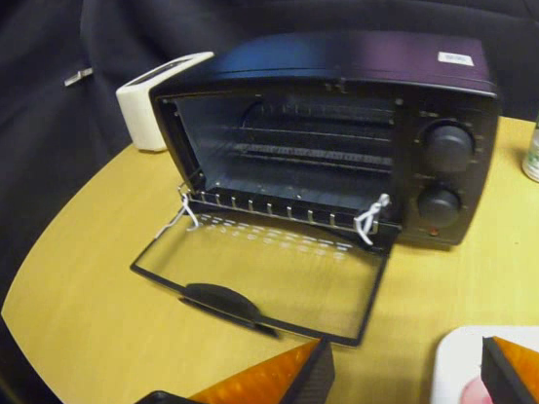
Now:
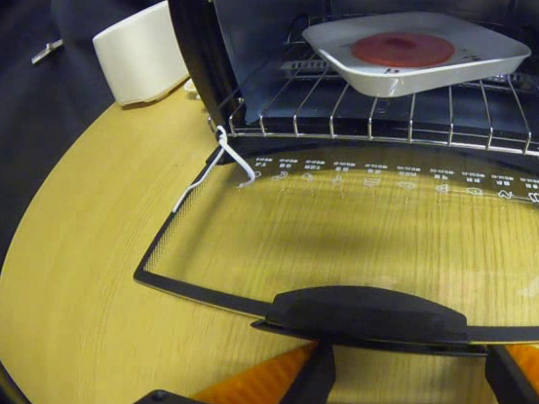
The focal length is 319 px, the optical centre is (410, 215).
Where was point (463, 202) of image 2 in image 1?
[316, 256]
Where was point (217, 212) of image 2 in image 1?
[183, 242]
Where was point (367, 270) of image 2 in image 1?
[246, 286]
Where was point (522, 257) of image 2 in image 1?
[338, 293]
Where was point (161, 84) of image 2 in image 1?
hidden
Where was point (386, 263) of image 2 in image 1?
[257, 284]
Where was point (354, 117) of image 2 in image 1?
[256, 196]
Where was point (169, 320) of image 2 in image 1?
[144, 298]
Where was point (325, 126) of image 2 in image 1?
[240, 200]
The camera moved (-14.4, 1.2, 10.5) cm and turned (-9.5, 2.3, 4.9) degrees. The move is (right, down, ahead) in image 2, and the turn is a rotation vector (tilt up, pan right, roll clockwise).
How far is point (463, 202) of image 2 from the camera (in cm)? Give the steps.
Match in image 1: (316, 256)
Lens distortion: too large to triangulate
Depth: about 21.4 cm
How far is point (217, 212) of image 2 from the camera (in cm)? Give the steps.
Match in image 1: (183, 242)
Lens distortion: too large to triangulate
Depth: about 20.1 cm
